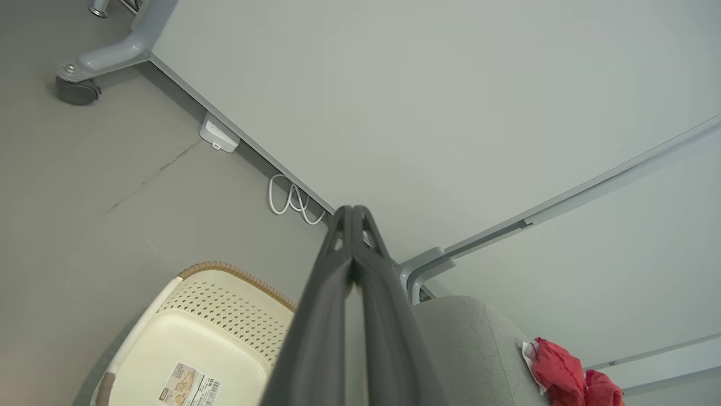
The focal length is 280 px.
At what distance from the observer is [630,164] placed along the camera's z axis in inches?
26.27

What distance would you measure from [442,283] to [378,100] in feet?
2.393

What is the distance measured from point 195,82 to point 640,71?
982mm

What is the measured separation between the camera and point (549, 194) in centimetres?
74.1

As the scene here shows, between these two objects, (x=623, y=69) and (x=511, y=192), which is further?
(x=511, y=192)

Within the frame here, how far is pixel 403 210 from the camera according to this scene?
81.8 centimetres

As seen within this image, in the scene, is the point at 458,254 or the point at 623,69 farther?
the point at 458,254

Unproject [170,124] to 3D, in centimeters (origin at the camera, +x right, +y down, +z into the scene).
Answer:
(-45.1, -17.1, 64.3)

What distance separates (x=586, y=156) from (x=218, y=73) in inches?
35.82

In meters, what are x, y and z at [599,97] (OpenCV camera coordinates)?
(0.528, -0.217, 0.580)

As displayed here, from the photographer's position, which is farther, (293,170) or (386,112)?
(293,170)

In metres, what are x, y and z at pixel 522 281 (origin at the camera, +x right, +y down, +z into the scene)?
(0.586, 0.309, 0.975)

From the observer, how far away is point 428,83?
0.597 metres

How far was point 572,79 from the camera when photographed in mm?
565

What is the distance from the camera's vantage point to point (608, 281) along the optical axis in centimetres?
93.3

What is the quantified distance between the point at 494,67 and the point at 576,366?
614 millimetres

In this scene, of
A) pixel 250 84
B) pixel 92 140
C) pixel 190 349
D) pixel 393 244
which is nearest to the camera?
pixel 190 349

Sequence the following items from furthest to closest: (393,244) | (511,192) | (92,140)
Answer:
(393,244) > (511,192) > (92,140)

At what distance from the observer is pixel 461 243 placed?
0.881 m

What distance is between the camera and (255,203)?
0.720 m

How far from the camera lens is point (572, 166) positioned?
68.5 centimetres

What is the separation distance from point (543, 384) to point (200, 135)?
946 mm

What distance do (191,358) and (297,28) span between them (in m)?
0.633
